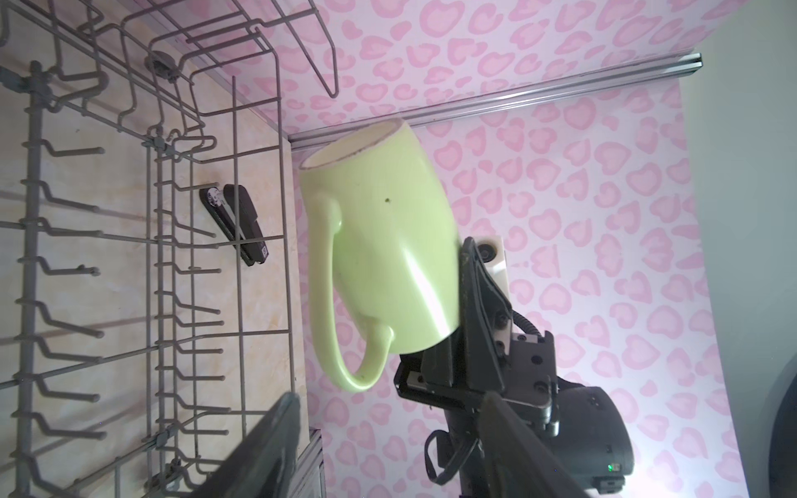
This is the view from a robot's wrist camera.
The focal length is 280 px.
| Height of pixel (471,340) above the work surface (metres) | 0.359 |
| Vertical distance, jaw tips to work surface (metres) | 0.323 |
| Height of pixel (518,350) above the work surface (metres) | 0.392 |
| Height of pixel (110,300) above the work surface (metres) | 0.000 |
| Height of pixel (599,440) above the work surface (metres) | 0.443 |
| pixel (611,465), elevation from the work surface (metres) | 0.448 |
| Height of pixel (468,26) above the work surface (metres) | 0.444 |
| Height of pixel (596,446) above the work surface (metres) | 0.440 |
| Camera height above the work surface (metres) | 0.345 |
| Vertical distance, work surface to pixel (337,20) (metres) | 0.232 |
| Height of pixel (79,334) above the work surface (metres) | 0.000 |
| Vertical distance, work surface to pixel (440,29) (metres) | 0.395 |
